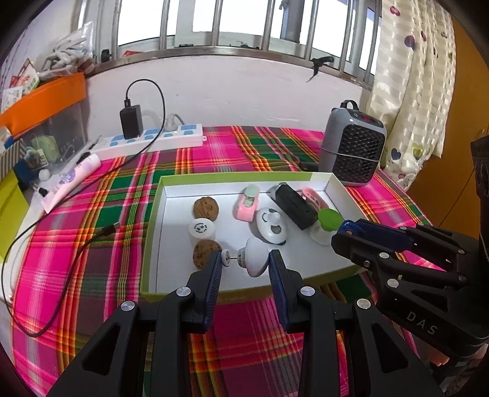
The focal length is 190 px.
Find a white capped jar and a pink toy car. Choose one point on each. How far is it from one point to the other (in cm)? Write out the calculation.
White capped jar: pixel (201, 229), depth ≈ 18.0 cm
Pink toy car: pixel (247, 204), depth ≈ 21.2 cm
Offset in the image plane ≈ 5.2 cm
Depth offset = 21.2 − 18.0 = 3.2 cm
Total distance = √(offset in the image plane² + depth offset²) = √(5.2² + 3.2²) = 6.1 cm
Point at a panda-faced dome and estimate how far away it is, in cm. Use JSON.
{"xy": [272, 226], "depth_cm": 19.1}
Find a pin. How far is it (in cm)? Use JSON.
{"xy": [255, 258], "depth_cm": 10.8}
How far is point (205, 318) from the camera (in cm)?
6.7
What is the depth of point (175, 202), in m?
0.228
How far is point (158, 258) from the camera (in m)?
0.169
